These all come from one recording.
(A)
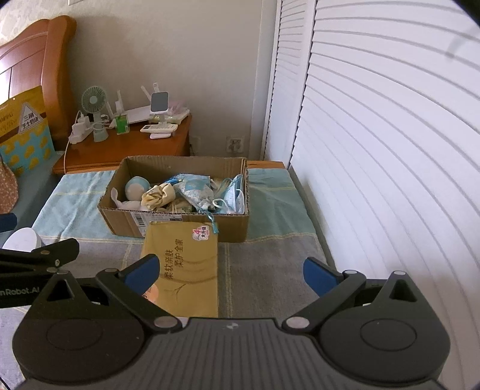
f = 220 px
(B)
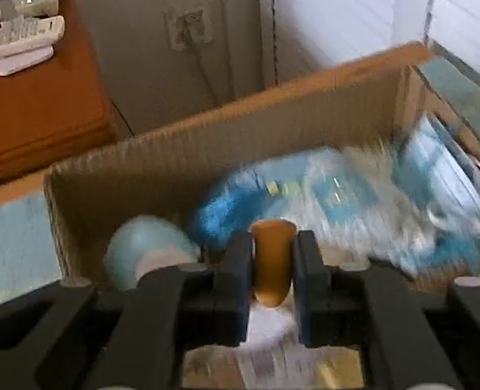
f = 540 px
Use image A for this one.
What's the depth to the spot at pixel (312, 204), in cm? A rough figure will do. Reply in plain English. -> Depth: 41 cm.
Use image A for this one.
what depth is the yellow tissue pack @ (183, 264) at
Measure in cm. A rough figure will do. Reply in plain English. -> The camera is 24 cm from the yellow tissue pack @ (183, 264).
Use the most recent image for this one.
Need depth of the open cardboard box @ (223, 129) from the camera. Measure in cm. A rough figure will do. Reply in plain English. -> Depth: 30 cm.
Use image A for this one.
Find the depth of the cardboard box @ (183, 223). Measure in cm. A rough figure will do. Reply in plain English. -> Maybe 28 cm.
